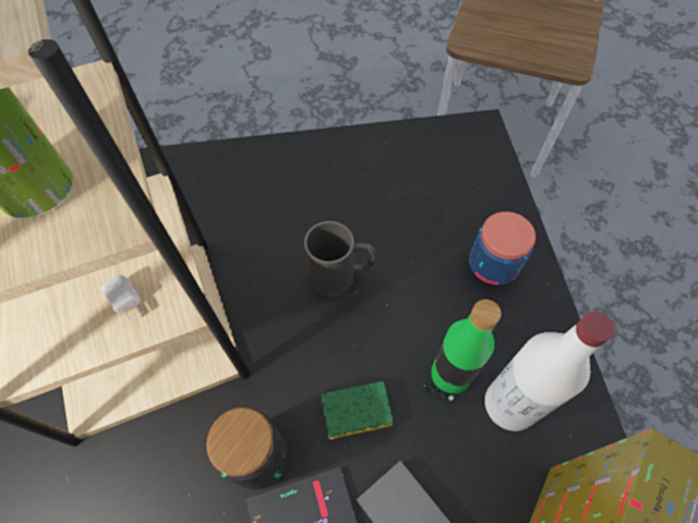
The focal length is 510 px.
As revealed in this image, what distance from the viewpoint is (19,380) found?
561 millimetres

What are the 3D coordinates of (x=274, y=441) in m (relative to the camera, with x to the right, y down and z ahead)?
(-0.089, 0.214, 0.610)

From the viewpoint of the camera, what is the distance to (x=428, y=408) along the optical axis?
74.4 centimetres

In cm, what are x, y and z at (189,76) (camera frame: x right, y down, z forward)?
(-67.4, -78.0, 216.9)

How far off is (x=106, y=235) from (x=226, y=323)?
1.249ft

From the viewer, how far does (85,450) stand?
2.357 ft

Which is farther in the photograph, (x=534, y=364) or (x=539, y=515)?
(x=539, y=515)

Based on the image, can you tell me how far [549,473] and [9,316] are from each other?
711 mm

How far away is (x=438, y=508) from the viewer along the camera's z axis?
0.659 metres

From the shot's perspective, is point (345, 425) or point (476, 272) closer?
point (345, 425)

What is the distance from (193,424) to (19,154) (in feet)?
1.540

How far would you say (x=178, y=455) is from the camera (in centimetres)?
71.4

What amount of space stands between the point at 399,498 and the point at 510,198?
1.778ft

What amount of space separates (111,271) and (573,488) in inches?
23.47

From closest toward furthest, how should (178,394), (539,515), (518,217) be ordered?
(539,515) < (178,394) < (518,217)

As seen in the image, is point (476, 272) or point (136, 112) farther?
point (476, 272)

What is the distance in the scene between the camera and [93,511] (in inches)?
26.81

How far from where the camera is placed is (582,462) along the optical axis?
0.594 m

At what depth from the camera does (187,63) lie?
7.243ft

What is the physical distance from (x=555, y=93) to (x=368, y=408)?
5.707 feet

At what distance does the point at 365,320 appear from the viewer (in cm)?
81.1

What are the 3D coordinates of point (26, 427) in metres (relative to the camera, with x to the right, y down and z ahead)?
(-0.382, 0.197, 0.609)

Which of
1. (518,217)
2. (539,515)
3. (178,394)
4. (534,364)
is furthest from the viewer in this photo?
(518,217)
